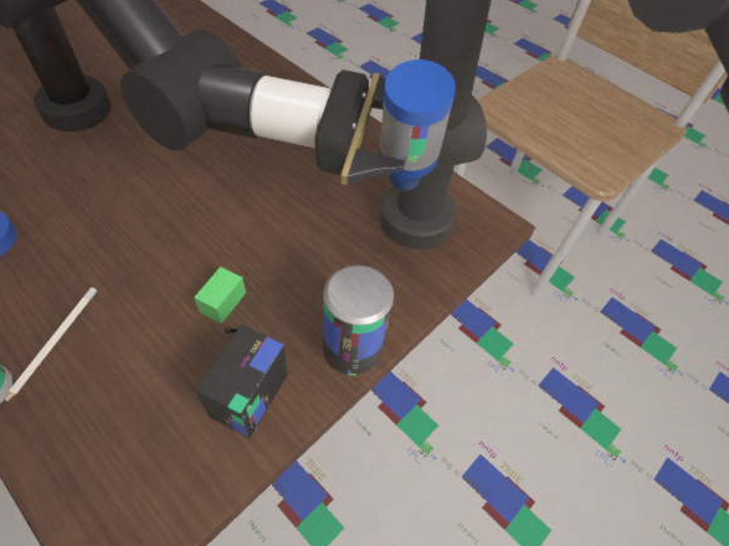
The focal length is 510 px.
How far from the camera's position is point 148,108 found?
17.18 inches

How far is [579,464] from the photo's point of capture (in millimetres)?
1290

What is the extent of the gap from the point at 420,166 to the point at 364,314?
139mm

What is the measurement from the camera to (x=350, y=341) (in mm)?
484

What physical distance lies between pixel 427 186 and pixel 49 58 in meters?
0.53

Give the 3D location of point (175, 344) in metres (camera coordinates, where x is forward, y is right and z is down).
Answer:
(0.558, -0.210, 0.080)

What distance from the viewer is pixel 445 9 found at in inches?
17.37

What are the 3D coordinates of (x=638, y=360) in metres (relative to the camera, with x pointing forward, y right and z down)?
(1.475, 0.789, 0.252)

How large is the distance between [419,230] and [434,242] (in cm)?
3.0

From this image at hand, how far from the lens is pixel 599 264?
166.7cm

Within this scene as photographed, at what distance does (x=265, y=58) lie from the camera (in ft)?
2.88

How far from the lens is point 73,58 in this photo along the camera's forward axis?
2.279ft

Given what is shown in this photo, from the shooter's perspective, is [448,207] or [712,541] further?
[712,541]

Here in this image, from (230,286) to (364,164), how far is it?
23.6cm

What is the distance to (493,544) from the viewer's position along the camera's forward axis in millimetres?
1170

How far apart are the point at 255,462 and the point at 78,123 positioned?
1.843 ft

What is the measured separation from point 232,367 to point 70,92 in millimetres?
516

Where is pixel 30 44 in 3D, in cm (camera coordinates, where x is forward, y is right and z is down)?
(64.5, -43.3, -29.7)

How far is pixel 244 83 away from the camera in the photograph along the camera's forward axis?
426 mm
